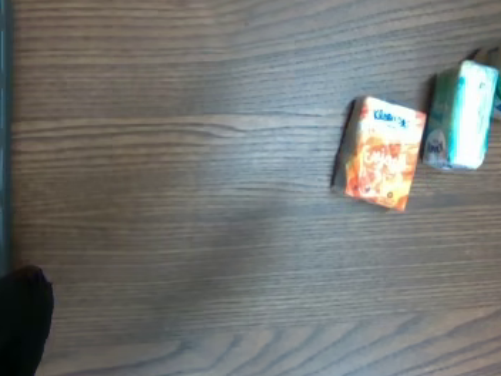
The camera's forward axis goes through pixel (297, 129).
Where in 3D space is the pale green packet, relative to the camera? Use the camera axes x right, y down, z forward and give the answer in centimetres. (11.3, 0.0, 32.4)
